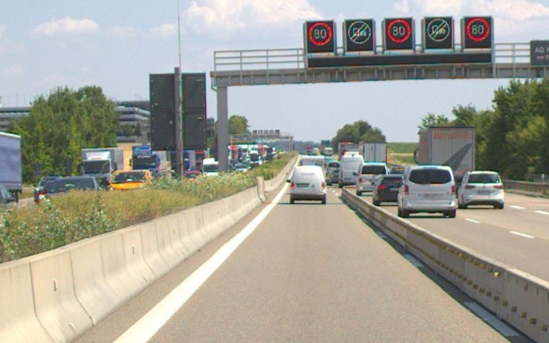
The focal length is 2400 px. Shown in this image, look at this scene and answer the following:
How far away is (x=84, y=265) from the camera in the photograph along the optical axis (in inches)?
912

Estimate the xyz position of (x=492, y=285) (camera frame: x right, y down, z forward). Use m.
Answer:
(2.62, 1.36, 28.75)

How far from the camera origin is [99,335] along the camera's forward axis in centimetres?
2235

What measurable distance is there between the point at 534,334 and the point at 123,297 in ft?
17.2

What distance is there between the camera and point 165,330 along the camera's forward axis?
2376cm

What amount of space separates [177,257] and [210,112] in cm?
4105

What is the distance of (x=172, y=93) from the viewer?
3030 inches

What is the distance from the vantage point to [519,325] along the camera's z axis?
2456 centimetres

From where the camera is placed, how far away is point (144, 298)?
28.3 meters

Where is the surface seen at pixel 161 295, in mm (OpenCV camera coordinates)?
(-1400, 1531, 29786)

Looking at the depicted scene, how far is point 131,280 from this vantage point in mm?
27863

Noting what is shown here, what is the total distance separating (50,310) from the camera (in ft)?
66.0

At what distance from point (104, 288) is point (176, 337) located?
2.42 meters

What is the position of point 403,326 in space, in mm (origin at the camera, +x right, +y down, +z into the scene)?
(1304, 1554, 24152)

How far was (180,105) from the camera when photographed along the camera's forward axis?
77025 mm
